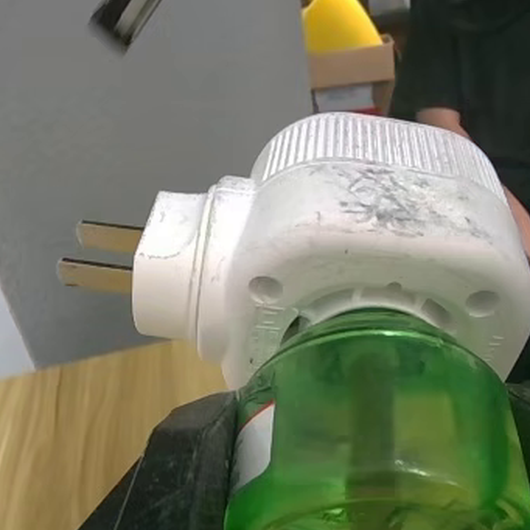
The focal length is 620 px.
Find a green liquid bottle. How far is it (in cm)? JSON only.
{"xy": [380, 507], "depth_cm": 7.0}
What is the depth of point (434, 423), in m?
0.07
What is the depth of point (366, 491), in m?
0.07
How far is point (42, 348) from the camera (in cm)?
73.3
